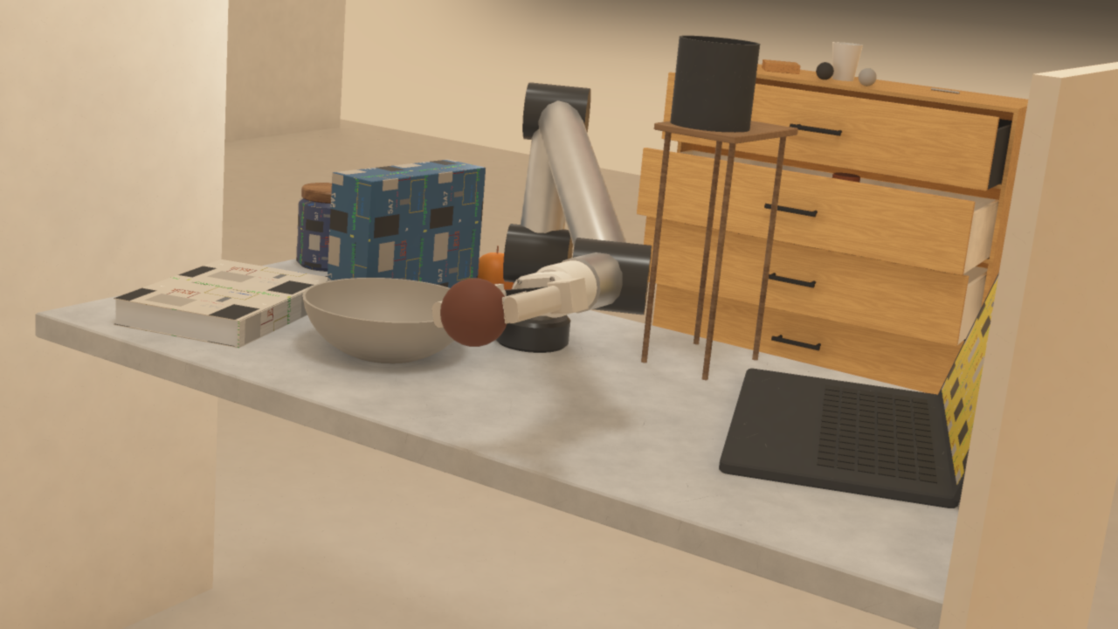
From the viewpoint of this photo, the laptop at [861, 430] is 5ft away.
Looking through the camera, the surface at [871, 575] is about 4ft away.
Relative to the camera, the book at [218, 303] sits at a depth of 5ft.
